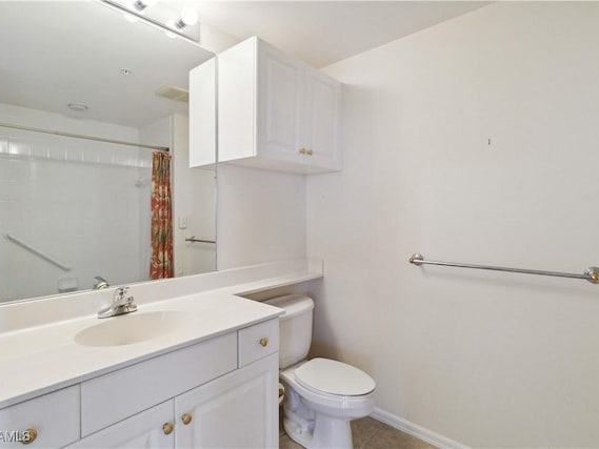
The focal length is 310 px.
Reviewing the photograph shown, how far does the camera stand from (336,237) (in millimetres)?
2141

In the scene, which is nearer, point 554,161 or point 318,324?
point 554,161

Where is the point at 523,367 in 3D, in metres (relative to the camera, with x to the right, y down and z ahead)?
(1.05, 0.67, 1.46)

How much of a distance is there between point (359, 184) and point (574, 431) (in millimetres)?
1542

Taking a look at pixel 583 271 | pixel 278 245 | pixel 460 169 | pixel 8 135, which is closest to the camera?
pixel 8 135

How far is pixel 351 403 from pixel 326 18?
1936 mm

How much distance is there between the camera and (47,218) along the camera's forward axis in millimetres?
1191

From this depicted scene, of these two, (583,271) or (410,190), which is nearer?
(583,271)

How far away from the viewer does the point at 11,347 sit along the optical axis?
3.17 feet

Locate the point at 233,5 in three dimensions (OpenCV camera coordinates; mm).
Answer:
(-330, -1089, 1534)

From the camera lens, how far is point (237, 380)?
1205mm

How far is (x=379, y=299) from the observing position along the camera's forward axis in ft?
6.34

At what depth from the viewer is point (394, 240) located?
1.86 m

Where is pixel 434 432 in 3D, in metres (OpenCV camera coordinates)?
(0.75, 1.16, 1.73)

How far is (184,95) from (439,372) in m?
2.05

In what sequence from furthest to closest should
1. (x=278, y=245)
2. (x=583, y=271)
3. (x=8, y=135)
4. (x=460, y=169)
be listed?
(x=278, y=245)
(x=460, y=169)
(x=583, y=271)
(x=8, y=135)

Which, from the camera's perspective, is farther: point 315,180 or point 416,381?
point 315,180

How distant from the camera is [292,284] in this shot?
81.2 inches

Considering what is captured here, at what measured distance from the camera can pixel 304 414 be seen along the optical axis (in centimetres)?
177

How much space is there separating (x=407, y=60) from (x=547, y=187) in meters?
1.01

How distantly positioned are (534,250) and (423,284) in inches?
21.2

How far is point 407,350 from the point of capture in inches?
71.6

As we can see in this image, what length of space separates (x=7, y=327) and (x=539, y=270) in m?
2.15
